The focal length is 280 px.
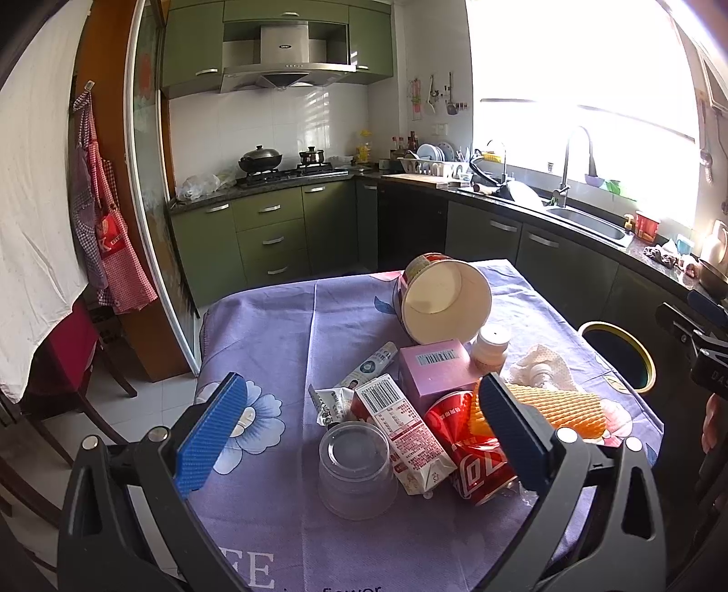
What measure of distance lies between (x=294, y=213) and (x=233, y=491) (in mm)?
1755

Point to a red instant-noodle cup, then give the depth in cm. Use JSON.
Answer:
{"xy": [444, 296], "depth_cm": 45.3}

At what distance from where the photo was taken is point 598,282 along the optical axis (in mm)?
670

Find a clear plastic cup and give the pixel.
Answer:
[355,469]

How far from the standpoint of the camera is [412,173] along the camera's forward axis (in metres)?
1.69

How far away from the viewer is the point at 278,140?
75.05 inches

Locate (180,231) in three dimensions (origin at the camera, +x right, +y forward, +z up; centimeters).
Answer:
(-111.3, 142.8, 41.0)

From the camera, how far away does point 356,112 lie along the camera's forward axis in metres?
2.10

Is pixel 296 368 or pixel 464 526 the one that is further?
pixel 296 368

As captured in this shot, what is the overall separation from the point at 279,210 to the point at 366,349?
1545mm

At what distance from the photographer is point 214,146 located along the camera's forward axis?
168.0cm

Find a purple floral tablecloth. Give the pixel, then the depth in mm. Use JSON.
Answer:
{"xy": [282, 337], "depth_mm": 435}

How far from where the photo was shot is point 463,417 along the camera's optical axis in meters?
0.23

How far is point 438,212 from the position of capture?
4.180 ft

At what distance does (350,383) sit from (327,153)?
7.473 feet

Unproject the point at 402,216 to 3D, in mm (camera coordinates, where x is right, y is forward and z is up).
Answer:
(235, 1536, 462)

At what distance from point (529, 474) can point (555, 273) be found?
1005 mm

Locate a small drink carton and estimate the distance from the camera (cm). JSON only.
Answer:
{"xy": [403, 437], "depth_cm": 21.4}

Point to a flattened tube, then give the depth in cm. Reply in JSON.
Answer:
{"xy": [371, 366], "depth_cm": 34.2}

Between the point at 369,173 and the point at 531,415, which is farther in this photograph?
the point at 369,173

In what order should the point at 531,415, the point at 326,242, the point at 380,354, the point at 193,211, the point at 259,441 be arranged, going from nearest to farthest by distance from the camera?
the point at 531,415 < the point at 259,441 < the point at 380,354 < the point at 193,211 < the point at 326,242

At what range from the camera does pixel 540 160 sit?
1223mm

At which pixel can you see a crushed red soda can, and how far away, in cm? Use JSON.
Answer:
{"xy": [473, 448], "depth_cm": 19.8}
